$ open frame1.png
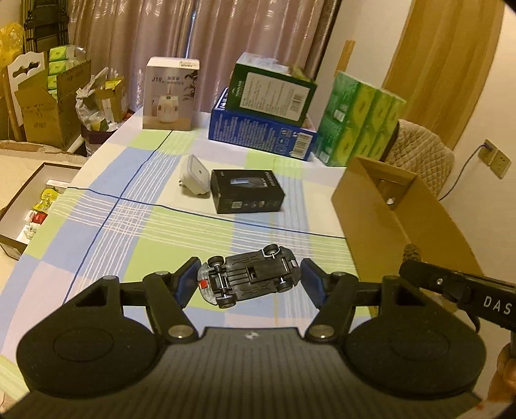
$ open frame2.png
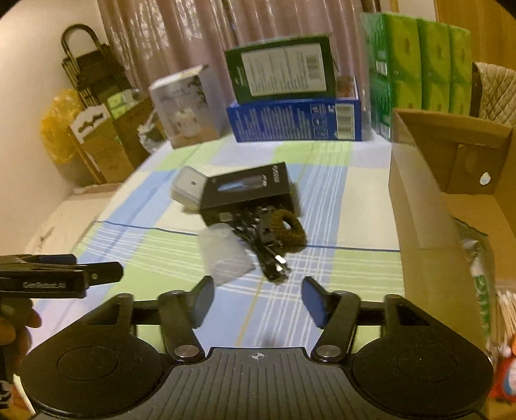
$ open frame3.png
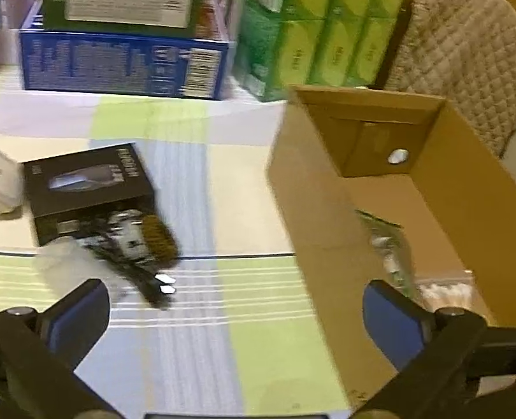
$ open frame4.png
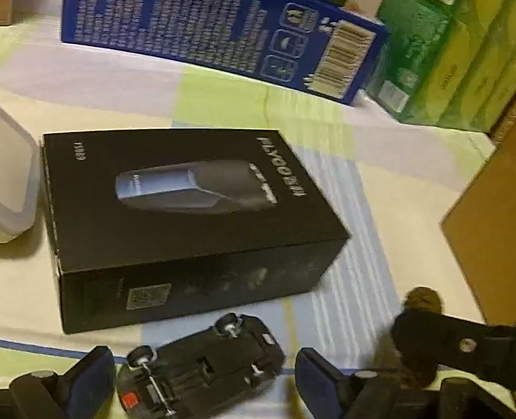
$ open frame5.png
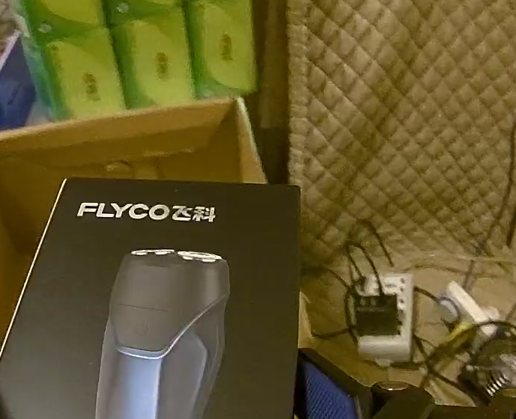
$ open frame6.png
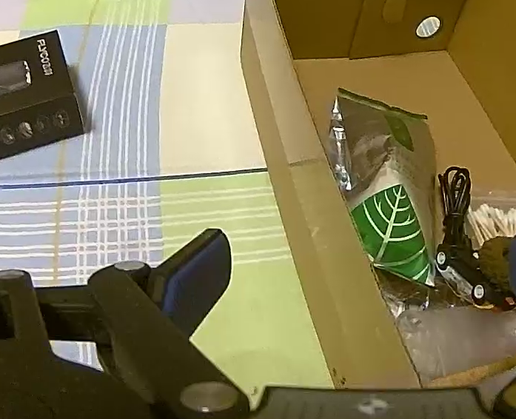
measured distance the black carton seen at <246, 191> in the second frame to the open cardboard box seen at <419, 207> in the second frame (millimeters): 214
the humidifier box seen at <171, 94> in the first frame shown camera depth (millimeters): 536
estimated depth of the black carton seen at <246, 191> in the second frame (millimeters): 319
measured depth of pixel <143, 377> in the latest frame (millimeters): 73
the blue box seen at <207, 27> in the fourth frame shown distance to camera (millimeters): 327
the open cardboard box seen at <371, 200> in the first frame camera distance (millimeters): 383
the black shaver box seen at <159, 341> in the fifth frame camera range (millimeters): 122
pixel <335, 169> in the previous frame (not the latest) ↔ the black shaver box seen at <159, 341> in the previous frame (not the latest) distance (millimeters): 670
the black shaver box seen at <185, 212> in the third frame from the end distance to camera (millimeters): 160
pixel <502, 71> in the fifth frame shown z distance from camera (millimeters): 729
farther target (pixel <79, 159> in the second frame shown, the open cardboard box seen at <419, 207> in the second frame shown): pixel <79, 159> in the second frame shown
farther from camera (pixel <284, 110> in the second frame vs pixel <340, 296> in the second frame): pixel <284, 110> in the second frame
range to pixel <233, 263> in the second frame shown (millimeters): 288
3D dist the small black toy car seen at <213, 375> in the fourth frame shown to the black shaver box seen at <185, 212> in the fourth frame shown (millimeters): 62
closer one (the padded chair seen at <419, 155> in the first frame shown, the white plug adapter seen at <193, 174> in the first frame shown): white plug adapter
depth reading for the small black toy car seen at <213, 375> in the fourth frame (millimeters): 139
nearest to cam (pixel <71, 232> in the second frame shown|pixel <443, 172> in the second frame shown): pixel <443, 172> in the second frame shown
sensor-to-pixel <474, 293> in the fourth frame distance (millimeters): 266
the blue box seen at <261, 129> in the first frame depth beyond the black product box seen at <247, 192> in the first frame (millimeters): 169
